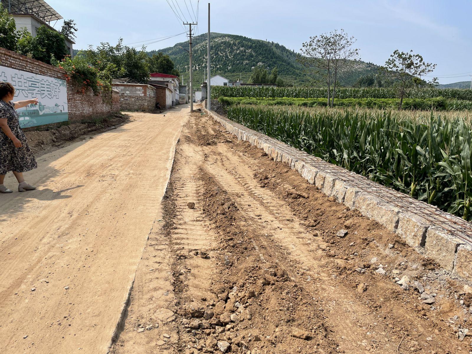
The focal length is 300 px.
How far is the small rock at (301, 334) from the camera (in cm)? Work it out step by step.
Endpoints: (291, 332), (310, 336)
Real size: about 13.7 cm
Size in pixels = sqrt((310 - 291)^2 + (336 - 332)^2) = 19 px
Distance from the camera = focal length * real size / size in pixels = 300 * 13.7 / 19 = 216.3 cm
